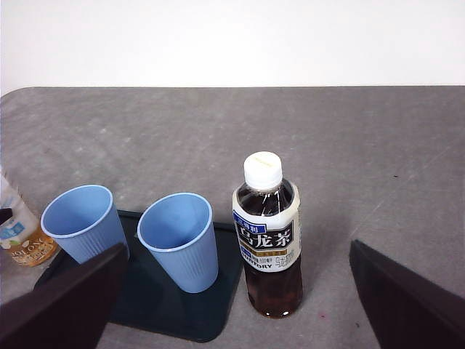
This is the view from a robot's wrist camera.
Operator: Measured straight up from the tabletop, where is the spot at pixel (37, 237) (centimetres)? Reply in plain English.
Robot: The spot at pixel (37, 237) is 4.1 centimeters above the tabletop.
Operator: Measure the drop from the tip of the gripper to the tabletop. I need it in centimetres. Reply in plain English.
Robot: To bring its tips level with the tabletop, the hand must descend 27.6 centimeters.
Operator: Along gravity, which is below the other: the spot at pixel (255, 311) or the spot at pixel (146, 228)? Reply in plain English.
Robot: Of the spot at pixel (255, 311) and the spot at pixel (146, 228), the spot at pixel (255, 311) is lower.
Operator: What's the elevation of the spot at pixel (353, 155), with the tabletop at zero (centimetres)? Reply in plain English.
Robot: Relative to the tabletop, the height of the spot at pixel (353, 155) is 0.0 centimeters.
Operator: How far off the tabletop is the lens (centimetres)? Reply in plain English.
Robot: The camera is 38.1 centimeters above the tabletop.
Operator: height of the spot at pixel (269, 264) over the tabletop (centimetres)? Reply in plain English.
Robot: Measured up from the tabletop, the spot at pixel (269, 264) is at 11.1 centimeters.
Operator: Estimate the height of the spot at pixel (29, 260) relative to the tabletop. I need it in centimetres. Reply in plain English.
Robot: Relative to the tabletop, the height of the spot at pixel (29, 260) is 1.6 centimeters.
